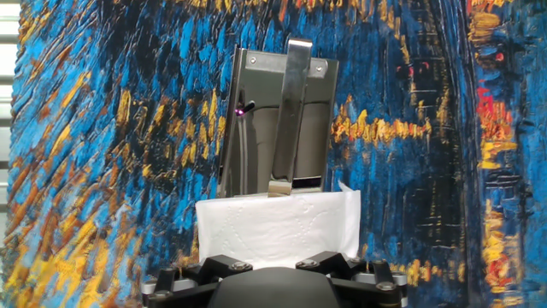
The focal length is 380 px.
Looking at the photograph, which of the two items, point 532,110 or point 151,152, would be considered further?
point 532,110

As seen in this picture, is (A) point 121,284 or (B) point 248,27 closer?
(A) point 121,284

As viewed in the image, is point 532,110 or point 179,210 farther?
point 532,110

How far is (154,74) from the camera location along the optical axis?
1.230 feet

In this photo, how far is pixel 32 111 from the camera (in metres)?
0.367

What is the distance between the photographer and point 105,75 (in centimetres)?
37.3

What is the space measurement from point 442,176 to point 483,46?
0.141 m

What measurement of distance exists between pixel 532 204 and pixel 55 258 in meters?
0.462

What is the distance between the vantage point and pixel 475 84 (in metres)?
0.392

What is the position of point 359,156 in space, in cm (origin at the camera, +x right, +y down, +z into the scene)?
(8.1, -0.2, 38.1)

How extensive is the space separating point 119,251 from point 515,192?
0.390 m

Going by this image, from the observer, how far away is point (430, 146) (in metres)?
0.385

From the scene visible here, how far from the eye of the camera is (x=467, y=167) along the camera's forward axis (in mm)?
386

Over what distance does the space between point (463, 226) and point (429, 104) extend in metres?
0.124

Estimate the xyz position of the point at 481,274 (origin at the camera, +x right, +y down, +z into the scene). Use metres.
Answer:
(0.200, 0.112, 0.378)

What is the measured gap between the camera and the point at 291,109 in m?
0.324

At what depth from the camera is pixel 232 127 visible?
14.70 inches

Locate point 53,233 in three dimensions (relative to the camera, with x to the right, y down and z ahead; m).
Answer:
(-0.208, 0.068, 0.360)

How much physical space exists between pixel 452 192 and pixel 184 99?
0.279m

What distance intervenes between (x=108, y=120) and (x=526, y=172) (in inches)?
16.35

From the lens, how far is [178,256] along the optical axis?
36.4 centimetres
